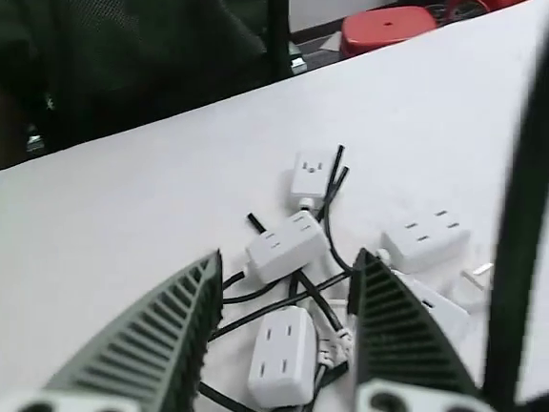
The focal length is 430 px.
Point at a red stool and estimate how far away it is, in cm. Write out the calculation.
Location: (389, 26)
Opposite edges: (340, 39), (429, 11)
Size in the image = sqrt((429 - 340)^2 + (39 - 11)^2) = 93 px
Actual size: about 28.8 cm
Depth = focal length * actual size / size in the image = 430 * 28.8 / 93 = 133.2 cm
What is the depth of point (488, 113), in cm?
33.5
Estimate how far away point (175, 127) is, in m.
0.42
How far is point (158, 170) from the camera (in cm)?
37.8
